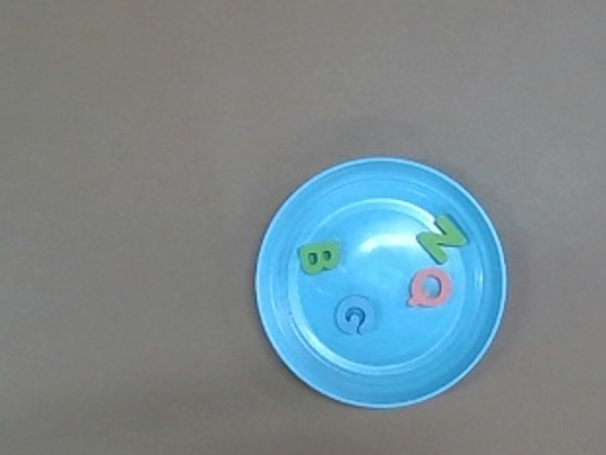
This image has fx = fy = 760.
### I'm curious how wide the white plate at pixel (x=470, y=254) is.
not in this picture

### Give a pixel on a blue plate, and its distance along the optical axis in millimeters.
(x=385, y=363), 620 millimeters

